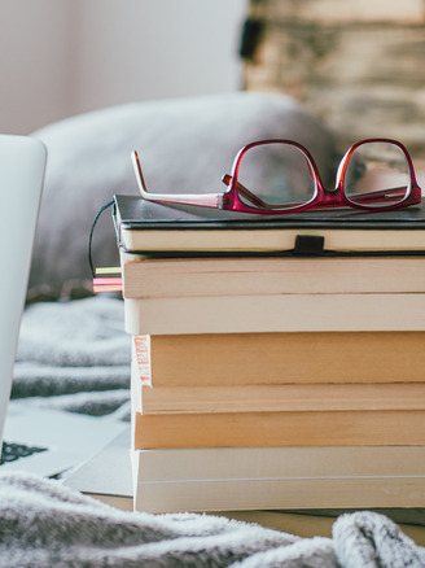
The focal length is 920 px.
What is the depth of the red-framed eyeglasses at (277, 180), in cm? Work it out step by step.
Edges: (135, 177), (415, 173)
True size: about 23.0 cm
Size in the image = sqrt((415 - 135)^2 + (177 - 173)^2) = 280 px
Depth = focal length * true size / size in the image = 920 * 23.0 / 280 = 75.6 cm
